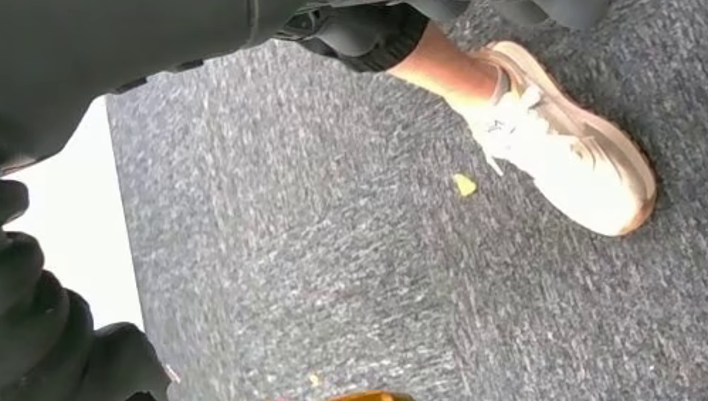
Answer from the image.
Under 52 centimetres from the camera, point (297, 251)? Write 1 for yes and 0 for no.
0

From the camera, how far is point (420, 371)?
70.7 centimetres

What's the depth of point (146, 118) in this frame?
116.7 centimetres

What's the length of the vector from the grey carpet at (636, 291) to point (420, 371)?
27.8 centimetres

